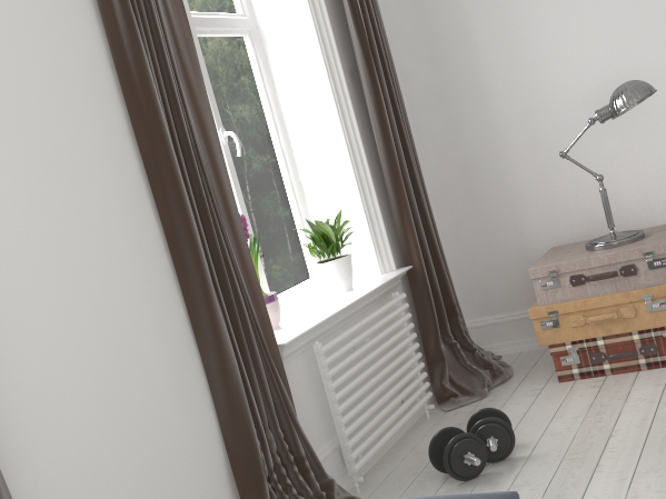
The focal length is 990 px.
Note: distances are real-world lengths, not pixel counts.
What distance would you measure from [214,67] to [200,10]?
25cm

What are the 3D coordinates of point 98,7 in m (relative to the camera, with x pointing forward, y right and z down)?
(3.10, -0.72, -0.75)

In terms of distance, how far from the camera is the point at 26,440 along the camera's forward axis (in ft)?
8.14

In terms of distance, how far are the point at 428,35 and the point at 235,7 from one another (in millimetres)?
1114

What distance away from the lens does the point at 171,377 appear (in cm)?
304

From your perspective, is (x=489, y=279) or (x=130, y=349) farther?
(x=489, y=279)

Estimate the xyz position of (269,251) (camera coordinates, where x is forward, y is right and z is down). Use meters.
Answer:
(4.41, -0.28, 0.01)

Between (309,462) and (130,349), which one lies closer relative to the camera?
(130,349)

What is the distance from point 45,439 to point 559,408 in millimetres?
2329

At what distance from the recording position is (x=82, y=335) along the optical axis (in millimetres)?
2735

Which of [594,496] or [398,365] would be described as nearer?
[594,496]

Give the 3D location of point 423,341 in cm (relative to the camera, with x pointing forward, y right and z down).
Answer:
(469, 43, 44)

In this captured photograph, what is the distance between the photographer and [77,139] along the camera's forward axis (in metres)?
2.88

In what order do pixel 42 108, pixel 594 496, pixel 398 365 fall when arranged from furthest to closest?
pixel 398 365, pixel 594 496, pixel 42 108

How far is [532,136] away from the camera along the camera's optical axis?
5.04 metres

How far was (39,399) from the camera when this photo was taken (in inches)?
100

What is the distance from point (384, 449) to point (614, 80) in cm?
214

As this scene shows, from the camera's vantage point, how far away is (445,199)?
17.4 feet

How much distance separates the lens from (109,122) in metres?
3.03

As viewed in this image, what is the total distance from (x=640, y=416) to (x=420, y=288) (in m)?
1.29

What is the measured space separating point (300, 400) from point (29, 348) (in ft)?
4.42

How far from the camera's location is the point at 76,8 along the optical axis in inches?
118

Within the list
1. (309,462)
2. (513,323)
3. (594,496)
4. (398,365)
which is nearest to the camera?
(594,496)
